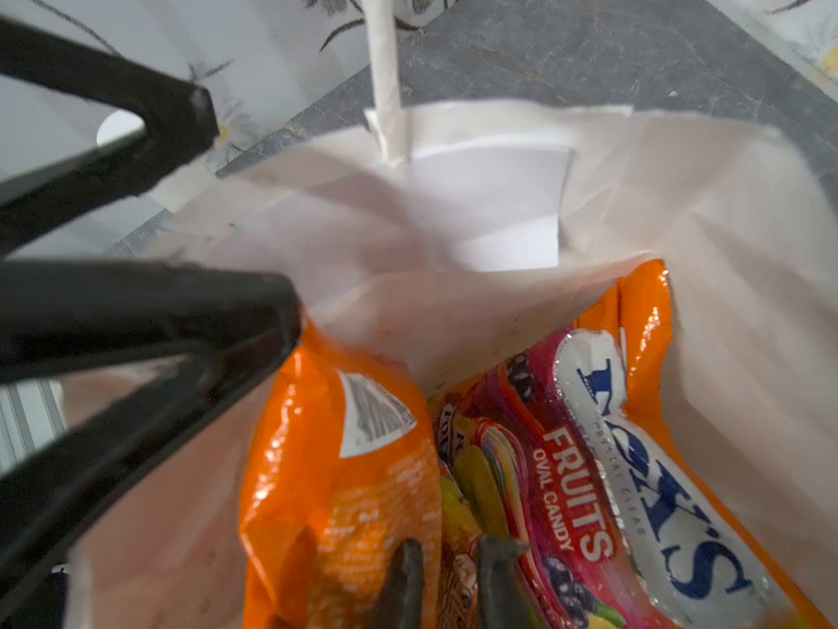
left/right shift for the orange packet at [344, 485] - Left by 2 cm.
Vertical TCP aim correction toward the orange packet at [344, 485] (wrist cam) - Up.
